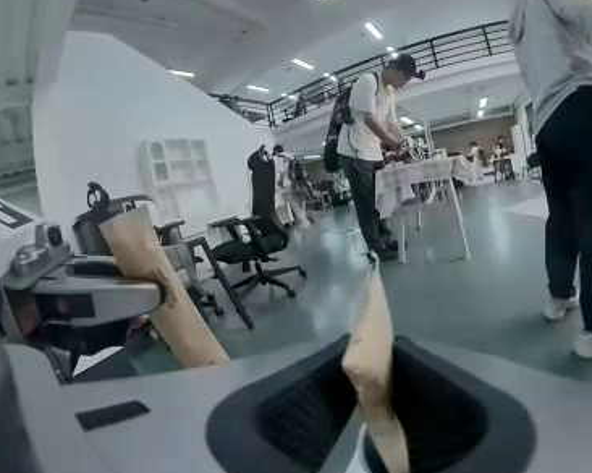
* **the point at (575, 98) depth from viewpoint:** 0.28 m
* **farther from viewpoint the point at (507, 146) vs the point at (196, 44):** The point at (196, 44)
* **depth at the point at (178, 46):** 5.52 m
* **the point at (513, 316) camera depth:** 0.74 m
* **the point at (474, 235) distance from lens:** 1.72 m
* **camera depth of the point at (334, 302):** 1.51 m
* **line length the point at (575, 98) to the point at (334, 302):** 1.51 m
